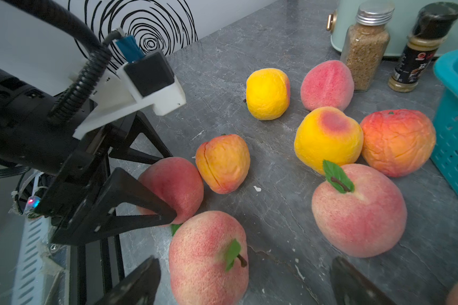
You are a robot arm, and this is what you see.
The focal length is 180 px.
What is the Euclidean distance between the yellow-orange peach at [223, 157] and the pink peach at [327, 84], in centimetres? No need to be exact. Somewhere around 17 centimetres.
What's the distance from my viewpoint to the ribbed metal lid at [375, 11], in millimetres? Approximately 231 millimetres.
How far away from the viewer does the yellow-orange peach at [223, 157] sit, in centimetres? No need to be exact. Estimated at 21 centimetres.
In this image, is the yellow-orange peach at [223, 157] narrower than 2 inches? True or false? false
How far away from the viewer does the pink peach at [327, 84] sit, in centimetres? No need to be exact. Looks like 25 centimetres.
